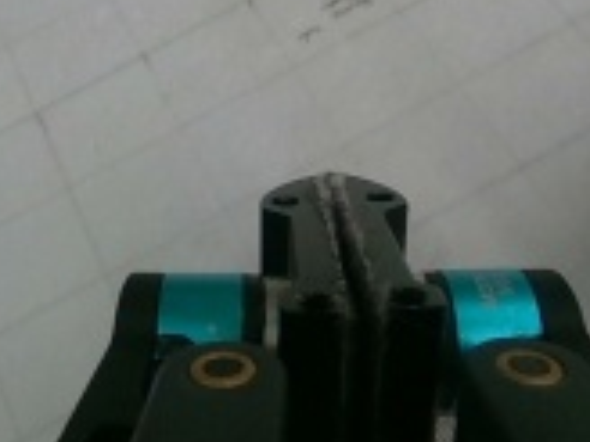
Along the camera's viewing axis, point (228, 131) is 145 mm out.
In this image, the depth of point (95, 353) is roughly 131 mm.
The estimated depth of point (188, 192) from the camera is 141 mm.
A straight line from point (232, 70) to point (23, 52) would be 46 mm long.
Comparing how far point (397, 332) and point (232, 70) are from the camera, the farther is point (232, 70).
